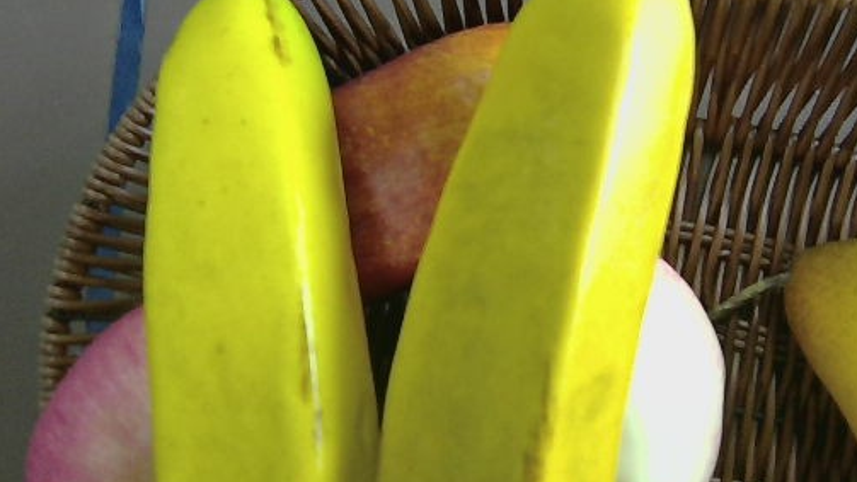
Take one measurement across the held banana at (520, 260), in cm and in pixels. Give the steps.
Actual size ≈ 4.0 cm
Edges: (428, 244), (651, 285)
Size in pixels = sqrt((651 - 428)^2 + (285 - 244)^2) = 227 px
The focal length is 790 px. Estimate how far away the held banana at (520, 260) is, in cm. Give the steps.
Distance = focal length * actual size / size in pixels = 790 * 4.0 / 227 = 13.9 cm
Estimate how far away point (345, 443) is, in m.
0.145
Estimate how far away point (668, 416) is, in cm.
16.3
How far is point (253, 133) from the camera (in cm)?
15.6
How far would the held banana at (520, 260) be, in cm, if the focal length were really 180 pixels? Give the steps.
Distance = focal length * actual size / size in pixels = 180 * 4.0 / 227 = 3.2 cm
